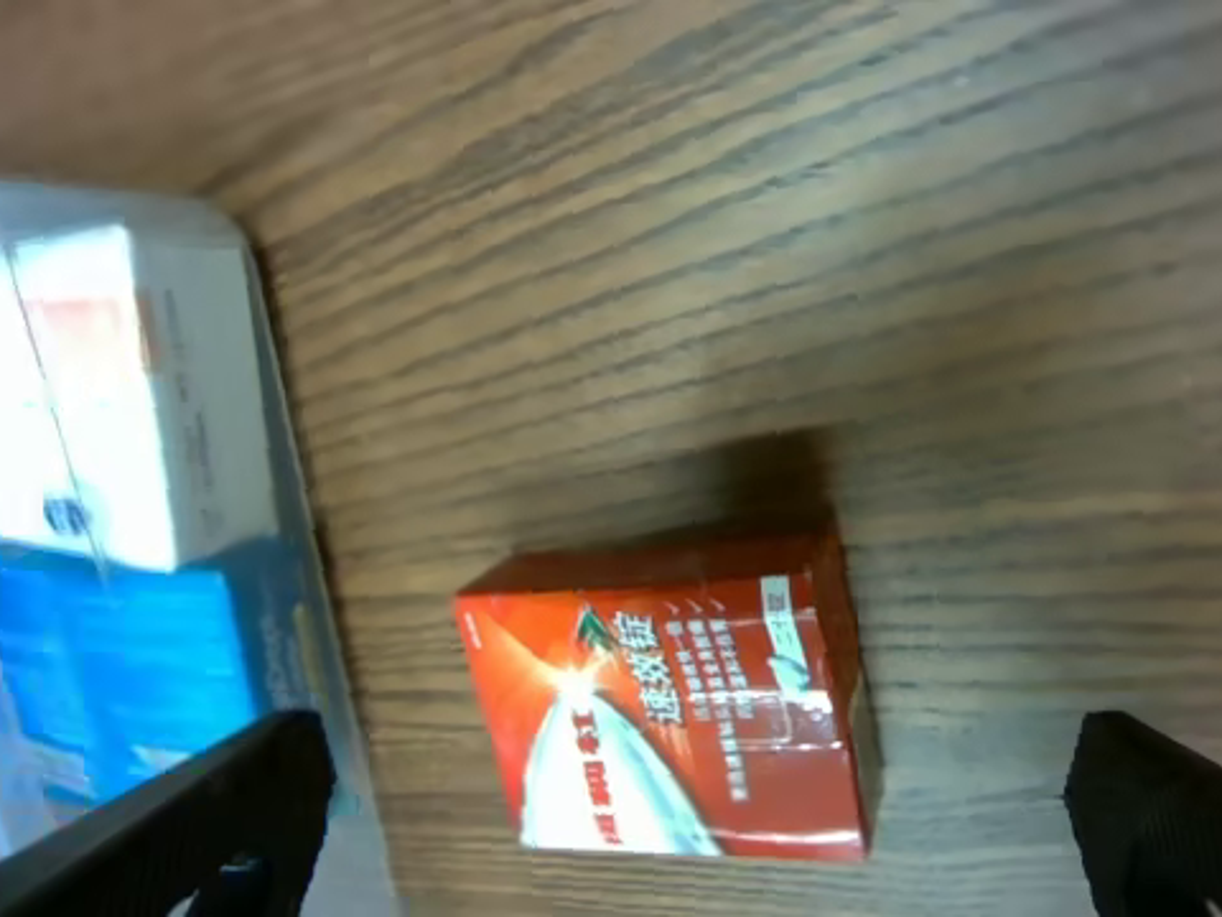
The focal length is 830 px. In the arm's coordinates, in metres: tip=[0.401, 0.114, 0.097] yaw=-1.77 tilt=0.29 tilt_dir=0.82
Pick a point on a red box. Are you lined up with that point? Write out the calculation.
Red box: pixel (670, 689)
Going straight down, the gripper lands at: (801, 484)
Offset right in the picture ≈ -0.023 m
Offset up in the picture ≈ -0.040 m
Picture right, in the arm's axes = (cos(yaw), sin(yaw)) = (cos(-1.77), sin(-1.77)) = (-0.198, -0.980)
Picture up, in the arm's axes = (-sin(yaw), cos(yaw)) = (0.980, -0.198)
Move = offset right × picture right + offset up × picture up = -0.023 × (-0.198, -0.980) + (-0.040) × (0.980, -0.198) = (-0.035, 0.030) m
Target = tip + move = (0.401, 0.114) + (-0.035, 0.030) = (0.366, 0.144) m
Length of the move = √((-0.035)² + 0.030²) = 0.046 m
Lined up (within 0.02 m)? 0.046 ≥ 0.02, so no
